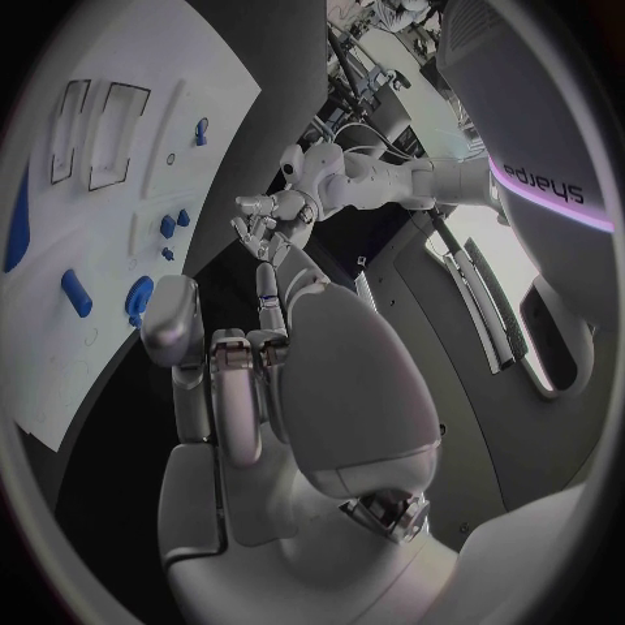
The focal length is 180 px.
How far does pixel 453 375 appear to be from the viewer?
1.09 metres

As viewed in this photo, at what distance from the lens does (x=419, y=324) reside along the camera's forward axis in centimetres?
158.2

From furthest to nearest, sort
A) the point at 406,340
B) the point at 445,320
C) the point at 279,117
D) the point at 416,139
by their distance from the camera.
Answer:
1. the point at 416,139
2. the point at 406,340
3. the point at 445,320
4. the point at 279,117

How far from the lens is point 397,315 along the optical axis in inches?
73.99

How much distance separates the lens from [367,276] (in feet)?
8.76

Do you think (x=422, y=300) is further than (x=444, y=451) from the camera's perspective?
Yes

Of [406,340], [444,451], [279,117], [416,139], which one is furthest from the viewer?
[416,139]

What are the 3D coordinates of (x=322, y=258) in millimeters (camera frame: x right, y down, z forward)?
(167, -551, 2163)

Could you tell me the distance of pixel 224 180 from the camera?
0.30 meters

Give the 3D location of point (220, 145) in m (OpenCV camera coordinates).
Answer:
(-0.140, -0.212, 0.207)

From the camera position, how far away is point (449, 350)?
1.21 meters

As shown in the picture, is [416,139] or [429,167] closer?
[429,167]

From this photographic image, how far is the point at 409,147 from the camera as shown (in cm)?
202.2

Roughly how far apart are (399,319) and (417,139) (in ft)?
7.86

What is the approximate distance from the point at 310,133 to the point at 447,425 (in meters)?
2.28

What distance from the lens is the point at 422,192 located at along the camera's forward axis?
1.178 ft

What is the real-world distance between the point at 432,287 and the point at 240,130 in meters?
2.01

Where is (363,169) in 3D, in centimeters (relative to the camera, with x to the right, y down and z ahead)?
(11.2, -23.4, 30.2)

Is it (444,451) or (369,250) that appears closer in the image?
(444,451)

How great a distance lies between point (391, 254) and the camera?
242.1 cm

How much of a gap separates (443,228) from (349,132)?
44.72 inches

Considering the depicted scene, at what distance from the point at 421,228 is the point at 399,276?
680 millimetres

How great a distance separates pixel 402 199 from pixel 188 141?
457mm
